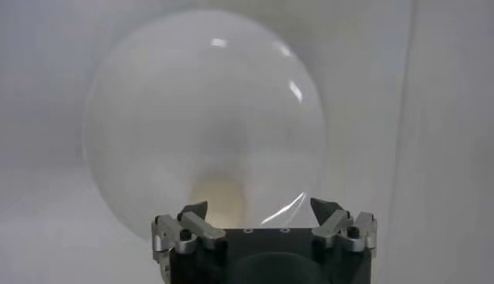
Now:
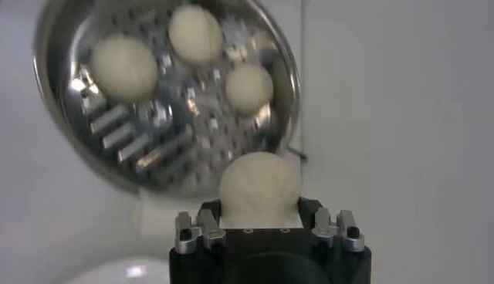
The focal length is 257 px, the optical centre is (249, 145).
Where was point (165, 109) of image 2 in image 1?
out of view
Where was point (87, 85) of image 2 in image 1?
out of view
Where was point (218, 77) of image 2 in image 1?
out of view
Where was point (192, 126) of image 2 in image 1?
out of view
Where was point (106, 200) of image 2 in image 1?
out of view
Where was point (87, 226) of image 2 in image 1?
out of view
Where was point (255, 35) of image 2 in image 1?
out of view
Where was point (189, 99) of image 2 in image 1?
out of view
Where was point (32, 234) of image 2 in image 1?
out of view
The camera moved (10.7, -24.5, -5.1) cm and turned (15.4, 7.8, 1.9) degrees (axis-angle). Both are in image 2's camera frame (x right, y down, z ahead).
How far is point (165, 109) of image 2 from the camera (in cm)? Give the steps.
Match in image 1: out of view, so can't triangulate
Depth: about 34.6 cm
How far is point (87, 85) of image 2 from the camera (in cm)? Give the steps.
Match in image 1: out of view, so can't triangulate
Depth: about 30.6 cm
